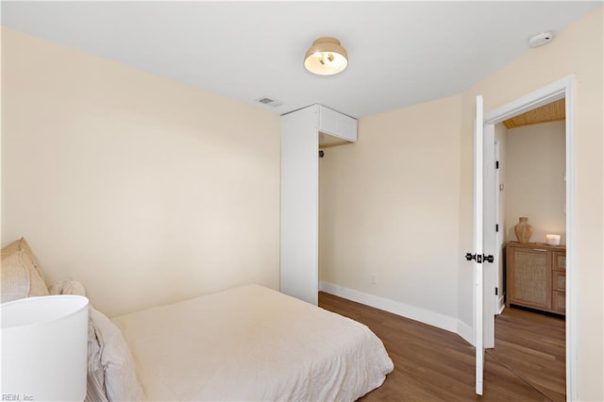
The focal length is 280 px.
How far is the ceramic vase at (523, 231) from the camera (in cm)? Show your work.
Opposite edges: (523, 216), (523, 243)
Real size ≈ 34.5 cm
Size in the image = 243 − 216 = 27 px
Depth = focal length × real size / size in the image = 280 × 34.5 / 27 = 357.8 cm
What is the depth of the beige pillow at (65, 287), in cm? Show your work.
Opposite edges: (49, 289), (86, 291)
Real size ≈ 22.9 cm
Size in the image = √((86 − 49)² + (291 − 289)²) = 37 px
Depth = focal length × real size / size in the image = 280 × 22.9 / 37 = 173.3 cm
